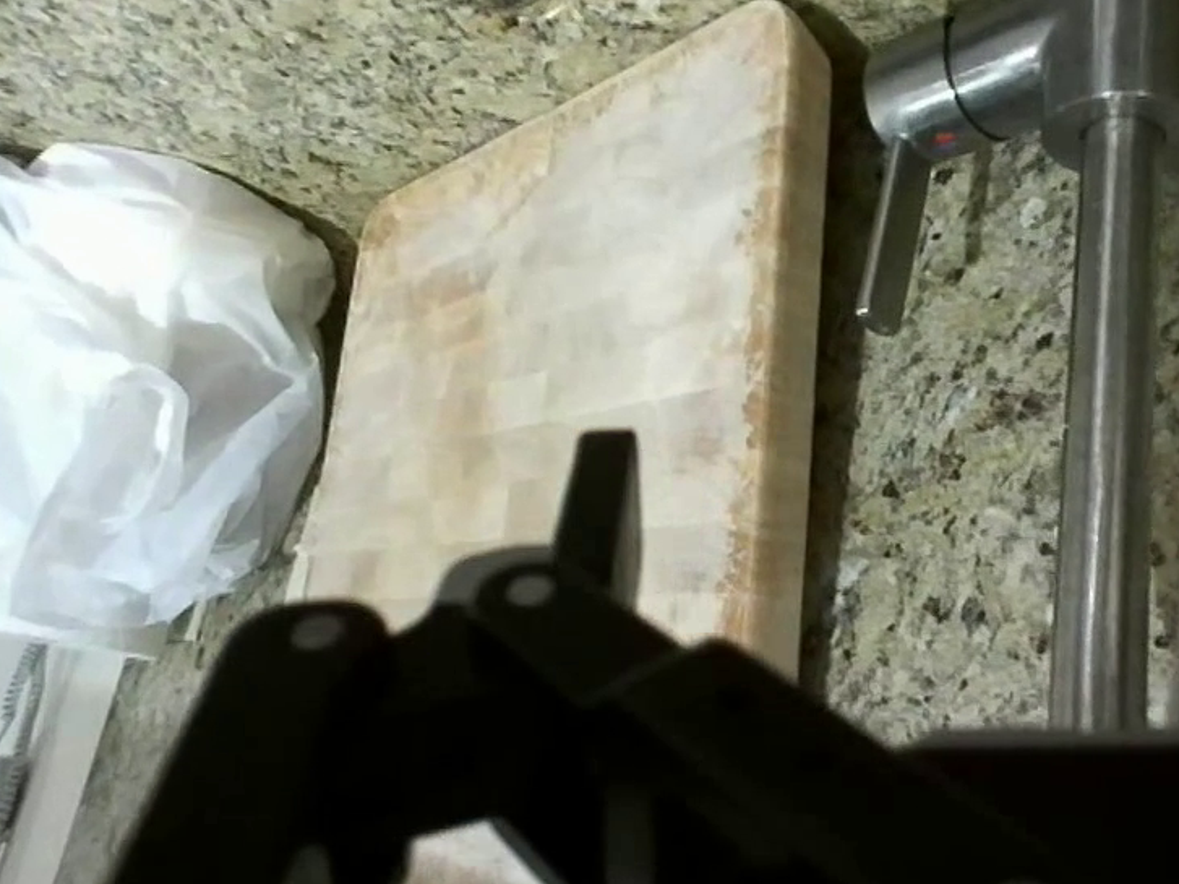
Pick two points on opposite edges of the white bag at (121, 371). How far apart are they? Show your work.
Real size ≈ 31.5 cm
Edges: (104, 627), (137, 151)
Size in pixels = sqrt((137 - 104)^2 + (627 - 151)^2) = 477 px
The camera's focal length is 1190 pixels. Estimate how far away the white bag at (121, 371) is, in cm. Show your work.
Distance = focal length * real size / size in pixels = 1190 * 31.5 / 477 = 78.6 cm
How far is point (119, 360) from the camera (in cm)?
69.8
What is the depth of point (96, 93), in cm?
66.4
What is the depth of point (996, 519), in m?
0.406
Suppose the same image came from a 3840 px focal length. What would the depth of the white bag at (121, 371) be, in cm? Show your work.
Distance = focal length * real size / size in pixels = 3840 * 31.5 / 477 = 253.6 cm
